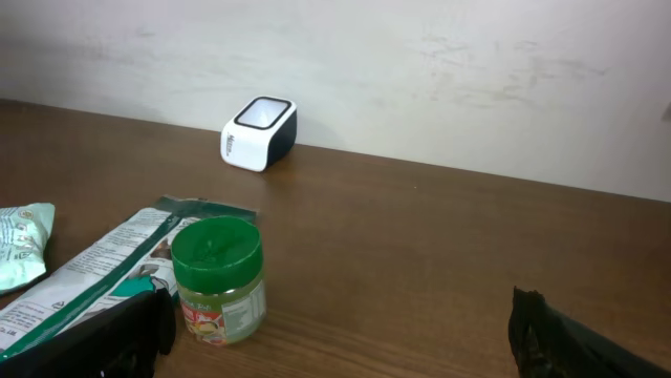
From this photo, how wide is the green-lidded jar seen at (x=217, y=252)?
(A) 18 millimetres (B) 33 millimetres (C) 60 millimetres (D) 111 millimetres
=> (C)
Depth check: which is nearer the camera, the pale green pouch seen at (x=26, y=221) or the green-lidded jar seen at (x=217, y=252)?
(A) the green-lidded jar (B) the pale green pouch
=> (A)
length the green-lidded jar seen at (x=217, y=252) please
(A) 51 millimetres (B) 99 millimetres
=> (B)
